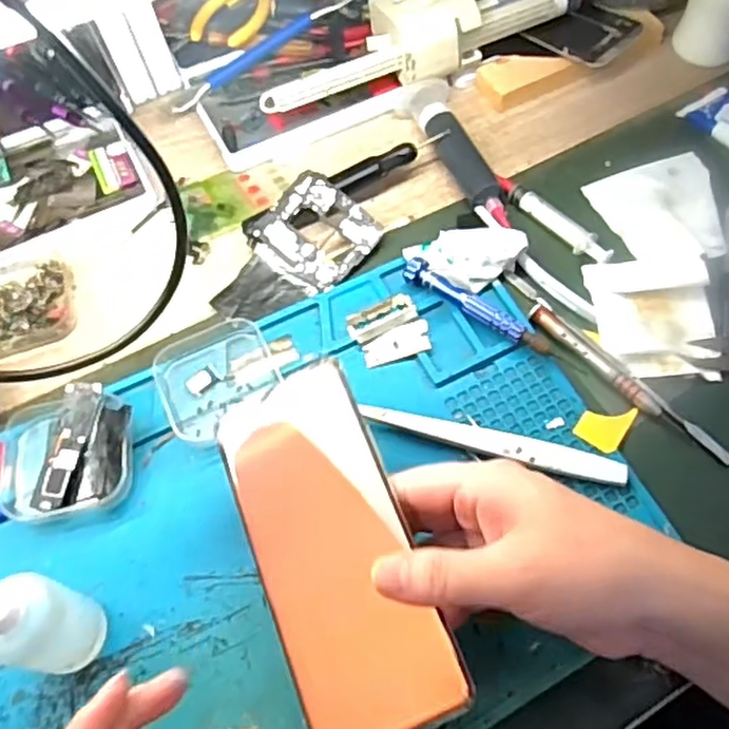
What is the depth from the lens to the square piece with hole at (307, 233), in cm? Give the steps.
Edges: (350, 197), (274, 273)
True size across the view: about 7.0 cm
Apparent size = sqrt((350 - 274)^2 + (273 - 197)^2) = 107 px
Focal length: about 730 px
Distance from the camera = focal length * true size / apparent size = 730 * 7.0 / 107 = 47.8 cm
